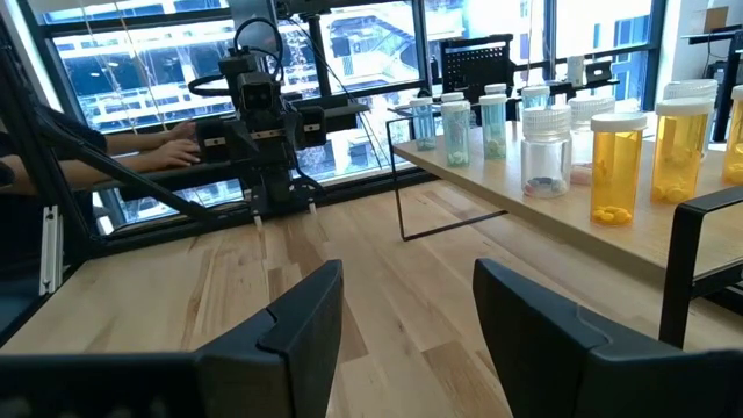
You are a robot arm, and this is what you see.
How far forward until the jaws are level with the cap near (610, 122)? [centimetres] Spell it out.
Eleven centimetres.

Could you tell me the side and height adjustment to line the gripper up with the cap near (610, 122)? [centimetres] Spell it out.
Eleven centimetres right, three centimetres up.

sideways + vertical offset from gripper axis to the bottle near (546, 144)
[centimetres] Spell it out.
Eleven centimetres right, one centimetre up.

